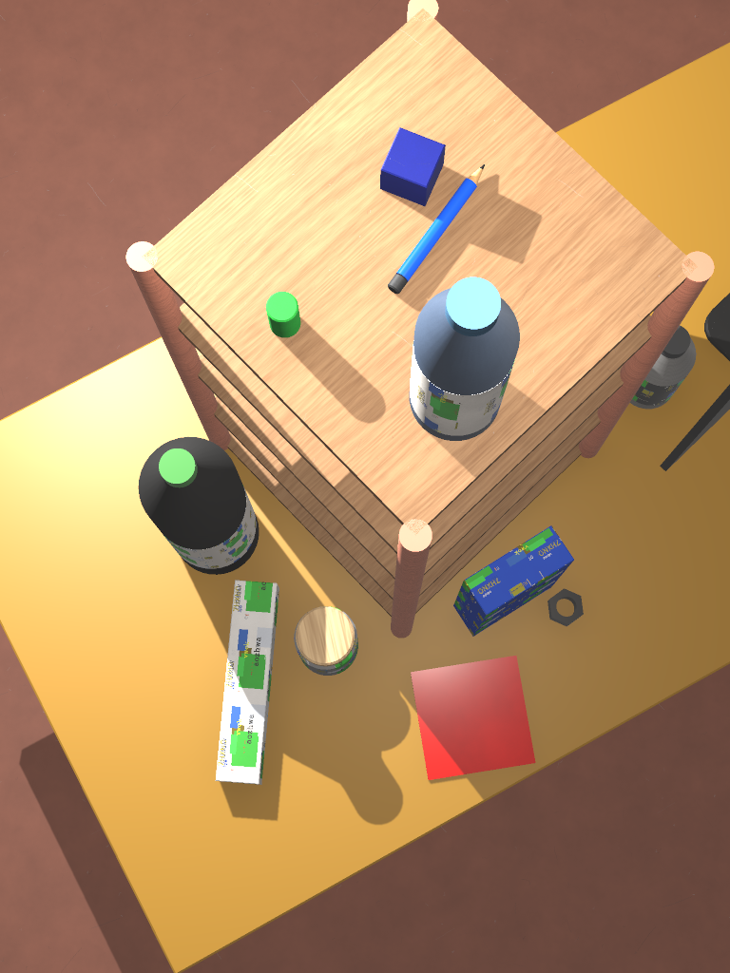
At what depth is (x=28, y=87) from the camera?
236.9 centimetres

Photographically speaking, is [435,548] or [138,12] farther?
[138,12]

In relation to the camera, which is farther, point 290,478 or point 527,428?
point 290,478

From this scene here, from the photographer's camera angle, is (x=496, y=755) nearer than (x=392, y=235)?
No

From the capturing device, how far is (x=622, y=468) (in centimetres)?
154.0

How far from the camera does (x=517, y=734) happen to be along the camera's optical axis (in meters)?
1.480

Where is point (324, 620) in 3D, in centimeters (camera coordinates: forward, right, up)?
(141.1, -3.8, -12.7)

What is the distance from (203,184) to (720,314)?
1.035 metres

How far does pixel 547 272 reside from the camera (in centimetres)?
101.8

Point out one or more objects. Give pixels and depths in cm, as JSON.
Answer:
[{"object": "pen", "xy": [434, 232], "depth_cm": 101.4}, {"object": "nut", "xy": [573, 600], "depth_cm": 149.6}]

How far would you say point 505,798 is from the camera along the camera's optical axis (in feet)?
7.009

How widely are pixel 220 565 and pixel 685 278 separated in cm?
61.8

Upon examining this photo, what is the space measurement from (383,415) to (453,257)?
12.2 cm

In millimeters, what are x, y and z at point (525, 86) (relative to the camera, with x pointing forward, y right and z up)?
(2364, 255, 635)

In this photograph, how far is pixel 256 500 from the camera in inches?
60.44

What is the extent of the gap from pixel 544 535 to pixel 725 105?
586mm

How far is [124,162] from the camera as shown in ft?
7.684

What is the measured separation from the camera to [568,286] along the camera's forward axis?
101.6 centimetres
